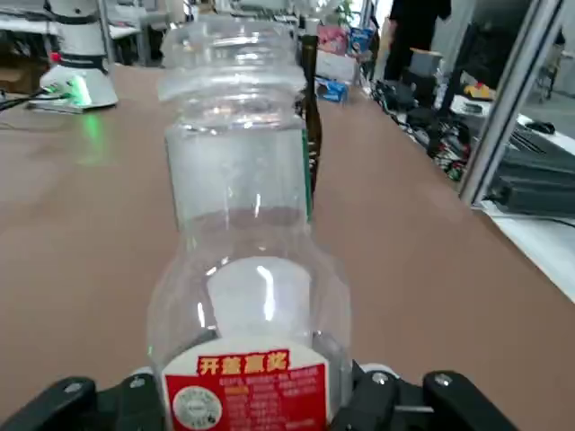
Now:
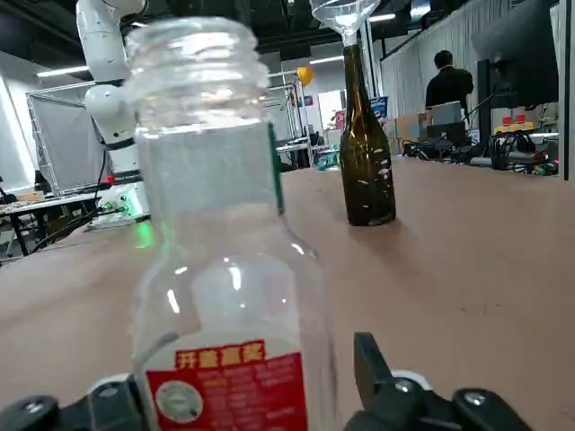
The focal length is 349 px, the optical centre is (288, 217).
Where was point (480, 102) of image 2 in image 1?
[455, 66]
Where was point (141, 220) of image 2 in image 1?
[89, 111]
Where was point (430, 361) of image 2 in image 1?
hidden
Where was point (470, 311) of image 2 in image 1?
hidden
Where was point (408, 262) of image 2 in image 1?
hidden
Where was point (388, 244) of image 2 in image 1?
hidden
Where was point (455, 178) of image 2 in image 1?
[390, 154]
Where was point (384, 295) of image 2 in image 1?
hidden
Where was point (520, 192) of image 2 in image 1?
[422, 198]
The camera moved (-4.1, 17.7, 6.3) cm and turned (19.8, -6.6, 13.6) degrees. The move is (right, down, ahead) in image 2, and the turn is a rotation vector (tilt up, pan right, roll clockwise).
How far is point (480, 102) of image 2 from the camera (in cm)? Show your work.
Same point in image 1: (455, 66)
Lens distortion: small
Without the rotation = (455, 66) rotated by (-19.8, 6.6, -13.6) degrees = (462, 153)
Disparity in y = 153 - 102 = 51 px
Pixels from centre = 153 - 217 = -64 px
Depth = (focal length * move down - pixels from centre * move ahead) / disparity = (349 * 17.7 - (-64) * 6.3) / 51 = (6177.3 - (-403.2)) / 51 = 6580.5 / 51 = 129.0 cm
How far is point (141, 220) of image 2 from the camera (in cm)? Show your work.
Same point in image 1: (89, 111)
Lens distortion: small
Without the rotation = (89, 111) rotated by (-19.8, 6.6, -13.6) degrees = (139, 277)
Disparity in y = 277 - 220 = 57 px
Pixels from centre = 277 - 217 = 60 px
Depth = (focal length * move down - pixels from centre * move ahead) / disparity = (349 * 17.7 - 60 * 6.3) / 57 = (6177.3 - 378) / 57 = 5799.3 / 57 = 101.7 cm
